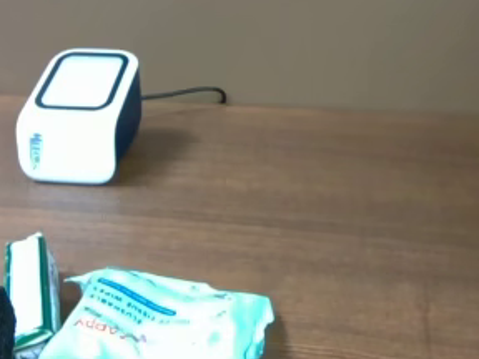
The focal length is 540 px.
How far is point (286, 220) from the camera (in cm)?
43.4
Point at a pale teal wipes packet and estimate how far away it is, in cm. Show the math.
Position in the image: (158, 336)
Edge pixels: (65, 321), (260, 355)
Apparent size = sqrt((260 - 65)^2 + (355 - 321)^2) = 198 px
Real size ≈ 10.5 cm
Distance from the camera = focal length * real size / apparent size = 540 * 10.5 / 198 = 28.6 cm
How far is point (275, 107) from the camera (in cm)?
63.8
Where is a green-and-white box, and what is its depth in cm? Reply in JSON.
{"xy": [30, 258], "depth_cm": 33.6}
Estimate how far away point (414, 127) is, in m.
0.59
